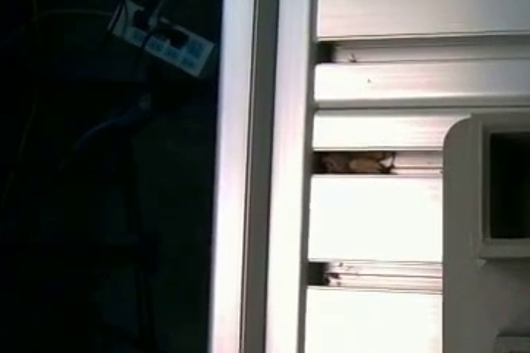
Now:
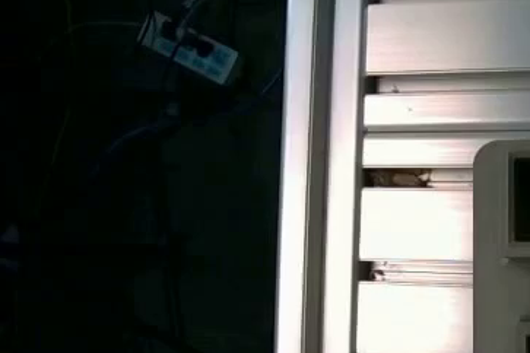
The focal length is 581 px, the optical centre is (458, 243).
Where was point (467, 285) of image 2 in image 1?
[436, 291]
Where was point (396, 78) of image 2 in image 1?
[354, 45]
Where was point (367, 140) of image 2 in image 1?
[318, 118]
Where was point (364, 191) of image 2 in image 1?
[314, 179]
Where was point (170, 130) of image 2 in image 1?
[141, 124]
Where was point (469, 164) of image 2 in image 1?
[438, 145]
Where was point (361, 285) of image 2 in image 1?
[310, 291]
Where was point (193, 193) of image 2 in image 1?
[166, 190]
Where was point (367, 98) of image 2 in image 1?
[318, 68]
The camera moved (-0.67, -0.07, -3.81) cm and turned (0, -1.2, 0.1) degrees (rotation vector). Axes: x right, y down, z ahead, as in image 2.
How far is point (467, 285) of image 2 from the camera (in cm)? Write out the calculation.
Match in image 1: (436, 291)
Lens distortion: small
Without the rotation = (436, 291) rotated by (0, 1.2, -0.1) degrees = (448, 291)
Disparity in x = 448 − 467 = -19 px
Pixels from centre = 448 − 458 = -10 px
Depth = (focal length × move right − pixels from centre × move ahead) / disparity = (581 × (-0.67) − (-10) × (-3.81)) / (-19) = (-389.27 − 38.1) / (-19) = -427.37 / (-19) = 22.5 cm
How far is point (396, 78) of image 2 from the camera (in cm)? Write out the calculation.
Match in image 1: (354, 45)
Lens distortion: small
Without the rotation = (354, 45) rotated by (0, 1.2, -0.1) degrees = (366, 46)
Disparity in y = 46 − 78 = -32 px
Pixels from centre = 46 − 243 = -197 px
Depth = (focal length × move down − pixels from centre × move ahead) / disparity = (581 × (-0.07) − (-197) × (-3.81)) / (-32) = (-40.67 − 750.57) / (-32) = -791.24 / (-32) = 24.7 cm
